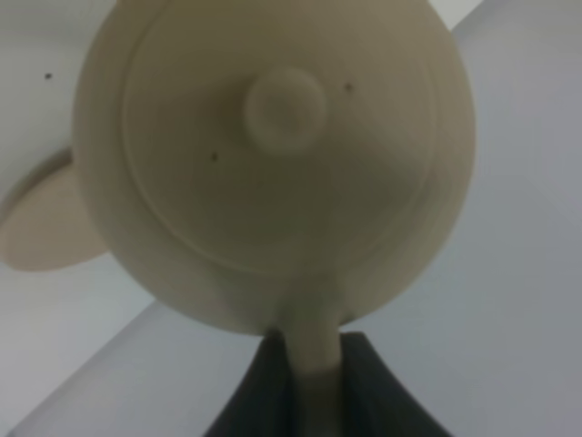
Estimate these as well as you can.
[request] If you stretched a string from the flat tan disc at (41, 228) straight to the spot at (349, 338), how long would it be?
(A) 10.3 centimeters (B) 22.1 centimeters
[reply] (B)
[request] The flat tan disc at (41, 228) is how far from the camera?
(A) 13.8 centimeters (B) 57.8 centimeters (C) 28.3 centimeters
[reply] (C)
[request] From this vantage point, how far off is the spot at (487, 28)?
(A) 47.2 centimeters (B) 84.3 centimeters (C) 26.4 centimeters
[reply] (A)
